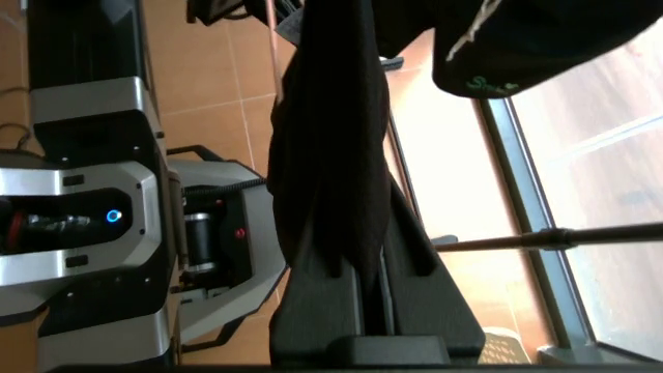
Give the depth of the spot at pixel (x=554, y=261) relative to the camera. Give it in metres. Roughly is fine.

The spot at pixel (x=554, y=261) sits about 1.20 m away.

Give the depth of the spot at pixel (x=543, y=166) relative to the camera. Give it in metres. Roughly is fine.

The spot at pixel (x=543, y=166) sits about 1.19 m away.

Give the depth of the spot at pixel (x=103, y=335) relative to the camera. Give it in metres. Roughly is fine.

The spot at pixel (x=103, y=335) sits about 0.39 m away.

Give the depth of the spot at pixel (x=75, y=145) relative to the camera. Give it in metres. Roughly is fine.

The spot at pixel (x=75, y=145) sits about 0.45 m away.

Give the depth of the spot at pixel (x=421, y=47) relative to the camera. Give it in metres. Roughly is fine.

The spot at pixel (x=421, y=47) sits about 1.37 m away.

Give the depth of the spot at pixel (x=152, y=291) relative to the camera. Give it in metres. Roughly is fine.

The spot at pixel (x=152, y=291) sits about 0.42 m away.

